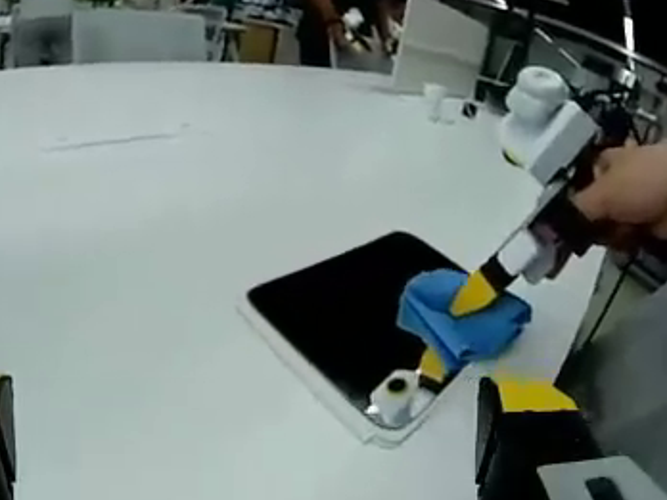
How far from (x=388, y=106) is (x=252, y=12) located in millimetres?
4188

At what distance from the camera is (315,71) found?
149.0 cm

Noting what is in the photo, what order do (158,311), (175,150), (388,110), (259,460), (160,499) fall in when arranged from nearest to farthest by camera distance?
(160,499) < (259,460) < (158,311) < (175,150) < (388,110)

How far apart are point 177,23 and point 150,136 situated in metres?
0.78

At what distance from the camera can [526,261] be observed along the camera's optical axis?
0.27 m

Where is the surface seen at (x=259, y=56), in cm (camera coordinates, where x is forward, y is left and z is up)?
(416.8, 75.8, 218.1)

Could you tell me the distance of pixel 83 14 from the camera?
871 mm

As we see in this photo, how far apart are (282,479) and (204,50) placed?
1.35 m

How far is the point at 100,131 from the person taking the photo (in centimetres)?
55.1

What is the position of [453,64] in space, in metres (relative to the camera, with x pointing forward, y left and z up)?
(1.600, -0.562, 0.783)

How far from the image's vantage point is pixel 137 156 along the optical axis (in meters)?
0.50

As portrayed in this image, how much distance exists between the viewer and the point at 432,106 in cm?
117.9

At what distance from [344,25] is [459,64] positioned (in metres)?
0.54

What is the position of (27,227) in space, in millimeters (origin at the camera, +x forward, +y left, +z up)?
(311, 292, 18)

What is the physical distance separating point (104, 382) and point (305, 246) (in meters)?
0.24

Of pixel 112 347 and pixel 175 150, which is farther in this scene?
pixel 175 150

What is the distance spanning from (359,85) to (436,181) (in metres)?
0.86

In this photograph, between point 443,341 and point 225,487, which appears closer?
point 225,487

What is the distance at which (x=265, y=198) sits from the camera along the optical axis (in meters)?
0.49

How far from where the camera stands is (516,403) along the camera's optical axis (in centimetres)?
9.6

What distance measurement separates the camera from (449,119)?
1240mm

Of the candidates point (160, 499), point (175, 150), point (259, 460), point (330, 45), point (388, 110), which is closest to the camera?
point (160, 499)
